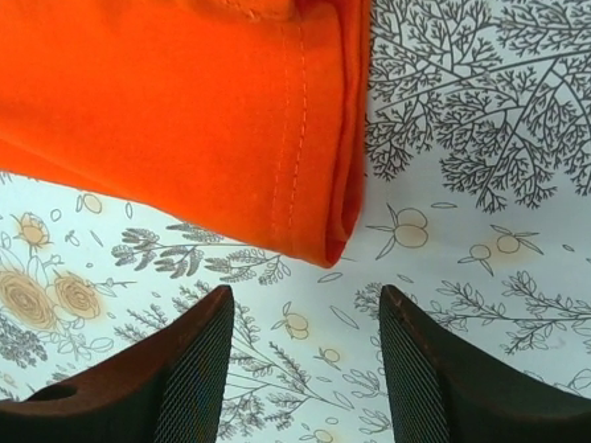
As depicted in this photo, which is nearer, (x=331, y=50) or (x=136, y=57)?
(x=331, y=50)

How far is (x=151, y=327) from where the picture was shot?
0.817 ft

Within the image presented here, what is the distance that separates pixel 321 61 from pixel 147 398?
10.2cm

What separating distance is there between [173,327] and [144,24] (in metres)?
0.10

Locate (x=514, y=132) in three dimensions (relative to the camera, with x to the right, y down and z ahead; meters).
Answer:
(0.060, -0.024, 0.141)

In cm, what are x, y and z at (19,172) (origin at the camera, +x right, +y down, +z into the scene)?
(-11.3, -2.0, 21.5)

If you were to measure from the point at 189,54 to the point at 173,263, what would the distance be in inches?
3.67

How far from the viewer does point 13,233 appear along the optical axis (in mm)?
253

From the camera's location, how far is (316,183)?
153 mm

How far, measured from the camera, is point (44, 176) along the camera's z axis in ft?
0.69

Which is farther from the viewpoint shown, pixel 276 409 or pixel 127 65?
pixel 276 409

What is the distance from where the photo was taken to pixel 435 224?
0.16m

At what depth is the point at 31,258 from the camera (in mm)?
258

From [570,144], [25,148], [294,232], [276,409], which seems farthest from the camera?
[276,409]

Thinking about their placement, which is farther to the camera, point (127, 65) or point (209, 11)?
point (127, 65)

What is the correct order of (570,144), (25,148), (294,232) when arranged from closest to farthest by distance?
(570,144) < (294,232) < (25,148)

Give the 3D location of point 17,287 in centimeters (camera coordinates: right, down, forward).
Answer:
(-14.6, 3.5, 27.6)

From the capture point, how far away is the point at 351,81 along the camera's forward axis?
0.14m

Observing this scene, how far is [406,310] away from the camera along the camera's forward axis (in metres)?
0.12

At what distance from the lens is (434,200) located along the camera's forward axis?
0.16 m

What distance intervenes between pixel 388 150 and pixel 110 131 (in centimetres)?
9.5

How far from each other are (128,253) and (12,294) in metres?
0.10
